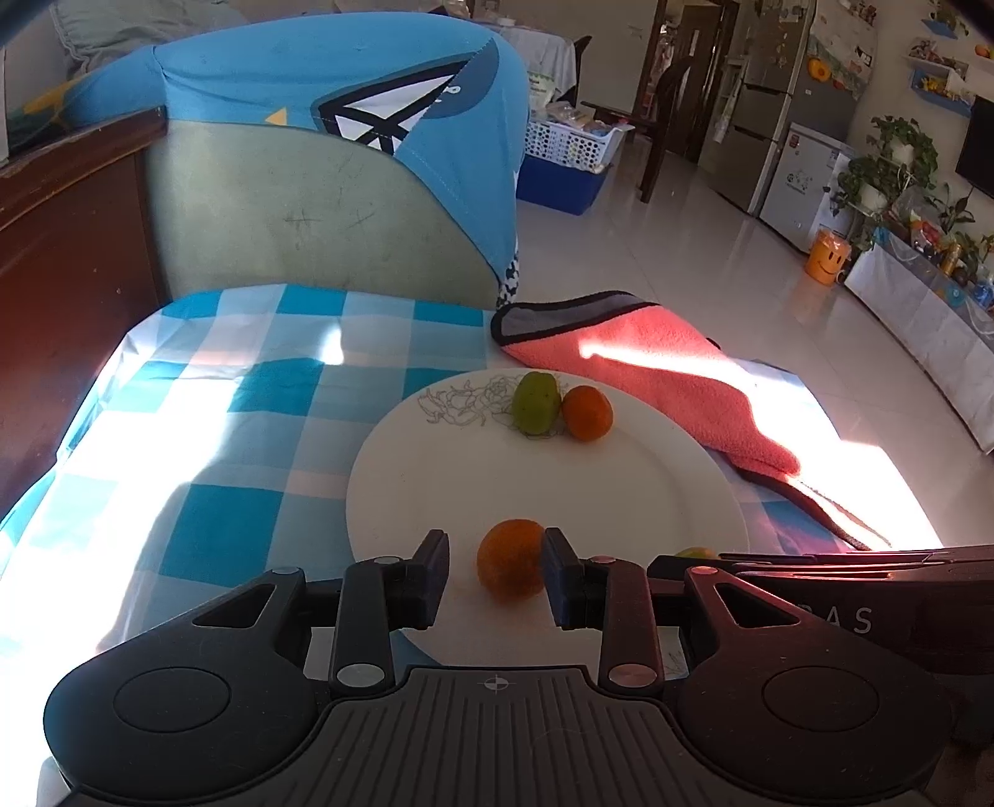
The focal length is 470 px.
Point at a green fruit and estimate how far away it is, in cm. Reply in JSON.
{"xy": [536, 402], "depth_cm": 25.4}
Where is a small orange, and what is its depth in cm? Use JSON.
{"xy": [588, 413], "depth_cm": 25.3}
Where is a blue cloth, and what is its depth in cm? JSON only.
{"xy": [348, 125], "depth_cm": 26.4}
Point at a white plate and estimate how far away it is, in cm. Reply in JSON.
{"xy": [435, 472], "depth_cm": 23.2}
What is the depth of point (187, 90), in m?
0.220
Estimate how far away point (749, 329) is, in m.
1.222
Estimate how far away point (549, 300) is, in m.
1.087
